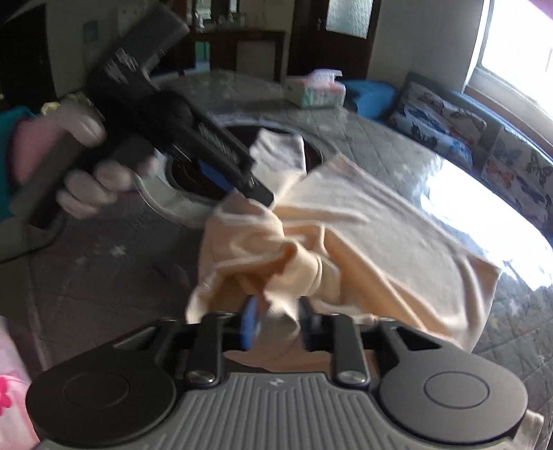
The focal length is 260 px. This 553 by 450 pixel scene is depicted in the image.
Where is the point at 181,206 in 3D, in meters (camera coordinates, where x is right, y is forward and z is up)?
(-0.113, 0.289, 0.041)

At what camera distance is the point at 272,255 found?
0.596 feet

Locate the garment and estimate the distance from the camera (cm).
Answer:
(380,215), 30.0 cm

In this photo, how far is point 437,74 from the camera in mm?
1283

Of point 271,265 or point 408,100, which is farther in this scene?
point 408,100

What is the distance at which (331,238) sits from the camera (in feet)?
0.760

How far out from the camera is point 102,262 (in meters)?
0.221

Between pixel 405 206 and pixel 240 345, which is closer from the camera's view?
pixel 240 345

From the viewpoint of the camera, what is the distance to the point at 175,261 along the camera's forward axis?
234mm

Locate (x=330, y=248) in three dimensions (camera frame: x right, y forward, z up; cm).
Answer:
(4.9, 23.0, -0.7)

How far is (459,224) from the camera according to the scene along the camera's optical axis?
31.4 centimetres

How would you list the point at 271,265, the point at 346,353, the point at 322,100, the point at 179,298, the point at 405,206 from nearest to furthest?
1. the point at 346,353
2. the point at 271,265
3. the point at 179,298
4. the point at 405,206
5. the point at 322,100

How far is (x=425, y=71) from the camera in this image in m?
1.331

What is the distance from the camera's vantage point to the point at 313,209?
283 mm

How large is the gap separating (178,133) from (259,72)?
2.875 metres

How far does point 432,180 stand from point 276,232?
34.3cm

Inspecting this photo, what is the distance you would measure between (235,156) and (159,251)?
134 millimetres

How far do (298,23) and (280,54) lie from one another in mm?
400
